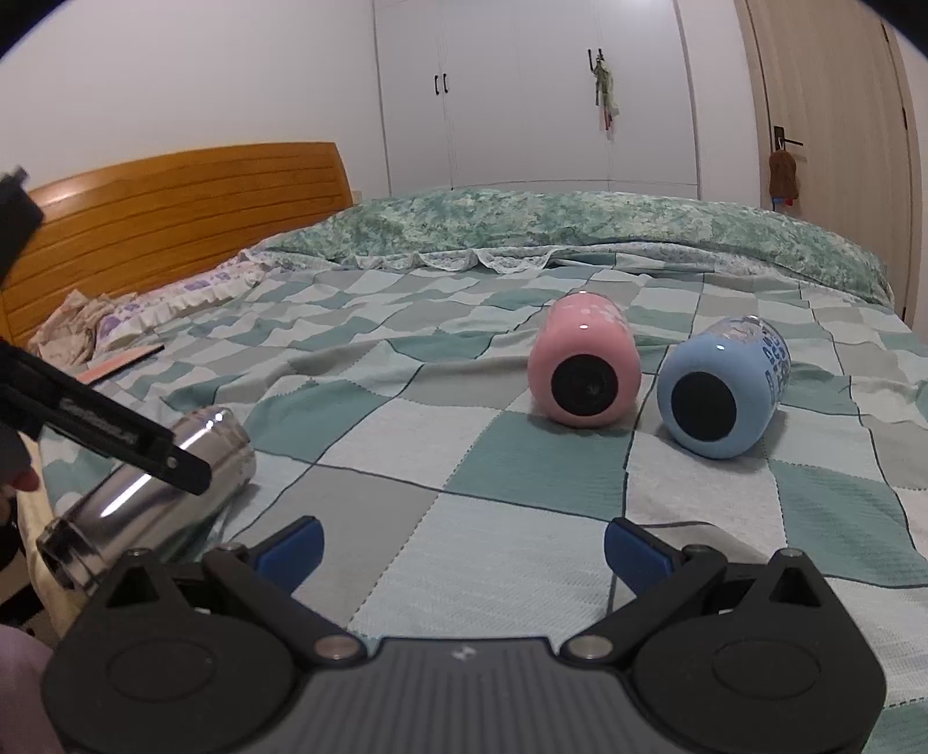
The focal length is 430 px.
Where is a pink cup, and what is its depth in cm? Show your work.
Location: (586, 367)
Edge pixels: (535, 344), (641, 379)
Size in the image = sqrt((641 - 535)**2 + (379 - 344)**2) = 112 px
Real size ~ 7.9 cm
Distance = focal length * real size / size in the image = 430 * 7.9 / 112 = 30.3 cm
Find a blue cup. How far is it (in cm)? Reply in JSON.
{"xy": [722, 387], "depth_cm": 23.0}
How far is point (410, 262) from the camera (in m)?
0.993
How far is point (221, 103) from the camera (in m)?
1.270
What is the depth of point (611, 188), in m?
1.797
